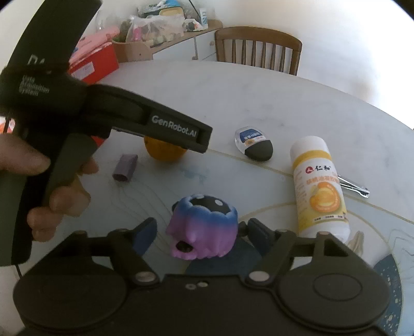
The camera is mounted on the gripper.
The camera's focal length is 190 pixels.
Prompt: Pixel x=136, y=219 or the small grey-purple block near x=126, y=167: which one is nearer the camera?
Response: Pixel x=136, y=219

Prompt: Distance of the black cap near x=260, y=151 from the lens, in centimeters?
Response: 20.8 centimeters

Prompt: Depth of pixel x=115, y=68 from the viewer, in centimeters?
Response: 51.6 centimeters

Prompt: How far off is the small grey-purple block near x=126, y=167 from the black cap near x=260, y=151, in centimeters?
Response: 15.5 centimeters

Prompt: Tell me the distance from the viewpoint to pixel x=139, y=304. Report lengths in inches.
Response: 1.7 inches

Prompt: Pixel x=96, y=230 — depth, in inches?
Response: 7.0 inches

